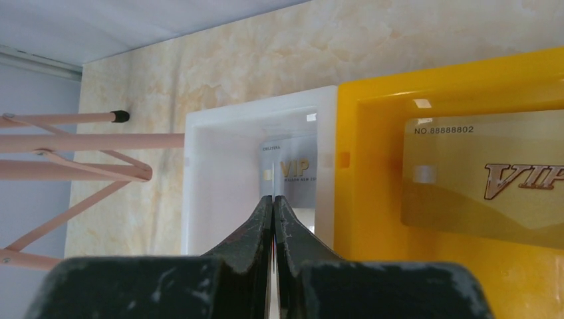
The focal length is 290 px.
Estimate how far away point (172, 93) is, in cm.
37.2
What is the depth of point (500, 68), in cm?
9.5
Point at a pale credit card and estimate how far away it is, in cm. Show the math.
Pixel: (482, 183)
Edge pixels: (482, 115), (482, 236)
Apparent span = 236 - 115 = 121 px
Physical span: about 5.3 cm
Depth = focal length * physical span / apparent span = 290 * 5.3 / 121 = 12.7 cm
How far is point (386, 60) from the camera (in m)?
0.20
